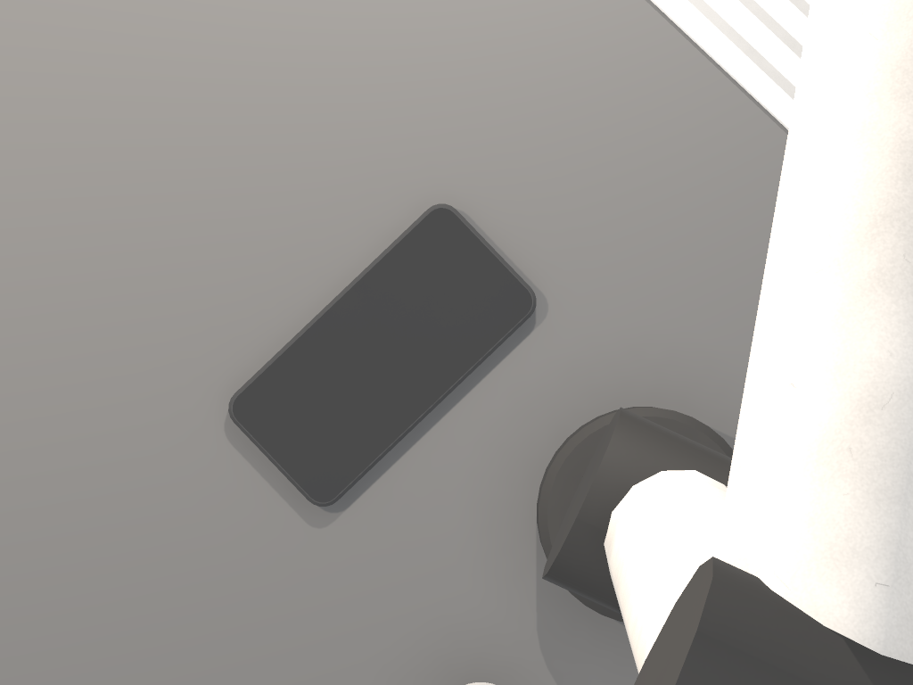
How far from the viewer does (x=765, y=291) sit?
658 millimetres

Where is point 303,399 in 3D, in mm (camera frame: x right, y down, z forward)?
(-71, 26, 1300)

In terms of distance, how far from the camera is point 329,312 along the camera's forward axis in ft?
4.266

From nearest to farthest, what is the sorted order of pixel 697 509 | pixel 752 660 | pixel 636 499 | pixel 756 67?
pixel 752 660
pixel 697 509
pixel 636 499
pixel 756 67

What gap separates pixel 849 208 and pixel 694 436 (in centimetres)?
63.3

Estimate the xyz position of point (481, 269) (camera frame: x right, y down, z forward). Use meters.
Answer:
(0.012, -0.034, 1.301)

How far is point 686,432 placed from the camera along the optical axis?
1.274 m

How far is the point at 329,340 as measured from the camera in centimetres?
130.0

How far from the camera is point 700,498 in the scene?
986 mm

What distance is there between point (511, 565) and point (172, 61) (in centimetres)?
28.2

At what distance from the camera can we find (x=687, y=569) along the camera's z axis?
2.653 ft

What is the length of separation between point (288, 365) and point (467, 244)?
0.328 ft

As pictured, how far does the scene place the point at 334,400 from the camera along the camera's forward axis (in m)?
1.300

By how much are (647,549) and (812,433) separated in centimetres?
29.1

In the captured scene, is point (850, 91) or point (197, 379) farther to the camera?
point (197, 379)

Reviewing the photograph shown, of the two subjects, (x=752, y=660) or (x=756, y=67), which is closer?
(x=752, y=660)

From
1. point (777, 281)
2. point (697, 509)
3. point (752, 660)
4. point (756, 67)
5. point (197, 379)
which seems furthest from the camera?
point (756, 67)

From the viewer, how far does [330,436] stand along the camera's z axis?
51.17 inches

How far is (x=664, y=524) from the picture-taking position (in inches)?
36.76

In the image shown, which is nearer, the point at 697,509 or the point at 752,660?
the point at 752,660

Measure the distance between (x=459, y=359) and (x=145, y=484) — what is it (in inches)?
6.20

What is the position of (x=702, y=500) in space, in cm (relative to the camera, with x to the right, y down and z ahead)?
(8.5, 5.5, 97.6)

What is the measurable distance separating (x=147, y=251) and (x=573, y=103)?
210 mm
